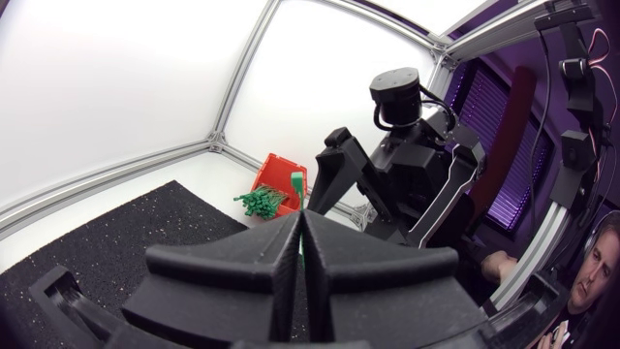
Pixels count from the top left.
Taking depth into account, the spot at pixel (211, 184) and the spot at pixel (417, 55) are eight hundred seventy-nine millimetres apart.
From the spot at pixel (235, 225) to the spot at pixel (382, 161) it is four hundred six millimetres.
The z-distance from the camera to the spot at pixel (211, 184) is six hundred forty-four millimetres.
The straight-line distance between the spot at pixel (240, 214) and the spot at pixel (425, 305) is five hundred eighty-eight millimetres.
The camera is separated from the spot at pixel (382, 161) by two hundred twenty-nine millimetres.
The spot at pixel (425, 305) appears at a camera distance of thirty-four millimetres.
